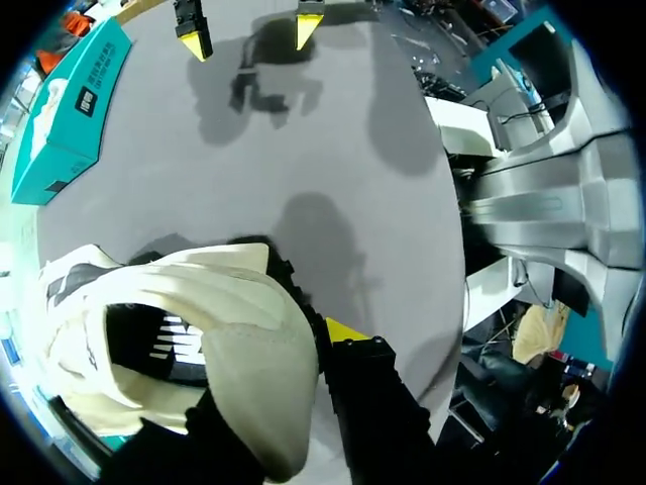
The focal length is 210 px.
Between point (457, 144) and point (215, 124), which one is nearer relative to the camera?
point (215, 124)

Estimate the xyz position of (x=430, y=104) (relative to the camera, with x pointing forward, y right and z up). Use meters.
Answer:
(0.525, 0.381, 0.455)

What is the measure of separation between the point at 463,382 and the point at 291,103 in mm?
1428

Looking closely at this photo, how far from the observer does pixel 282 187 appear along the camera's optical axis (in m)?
0.264

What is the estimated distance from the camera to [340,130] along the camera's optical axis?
0.891 feet

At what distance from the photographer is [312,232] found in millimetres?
272

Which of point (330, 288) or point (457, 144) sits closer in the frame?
point (330, 288)

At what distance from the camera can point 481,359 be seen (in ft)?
2.437

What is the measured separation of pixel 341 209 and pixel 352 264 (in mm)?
73

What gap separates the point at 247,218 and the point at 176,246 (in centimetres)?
11.1

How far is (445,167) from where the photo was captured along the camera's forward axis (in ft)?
0.976

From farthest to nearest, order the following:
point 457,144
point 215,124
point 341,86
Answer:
point 457,144 → point 341,86 → point 215,124

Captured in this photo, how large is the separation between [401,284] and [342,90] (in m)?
0.309

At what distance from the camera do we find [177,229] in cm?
24.6

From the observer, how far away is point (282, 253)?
0.879 ft

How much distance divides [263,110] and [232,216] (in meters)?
0.157

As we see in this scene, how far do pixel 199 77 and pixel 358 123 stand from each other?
27.7cm

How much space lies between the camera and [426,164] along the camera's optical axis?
292 mm

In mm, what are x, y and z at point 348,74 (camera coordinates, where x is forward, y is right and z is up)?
(269, 54, 275)

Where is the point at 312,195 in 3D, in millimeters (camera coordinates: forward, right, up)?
(270, -4, 59)

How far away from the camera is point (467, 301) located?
0.564m

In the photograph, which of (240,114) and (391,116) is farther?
(391,116)

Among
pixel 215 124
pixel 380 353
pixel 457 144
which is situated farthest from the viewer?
pixel 457 144
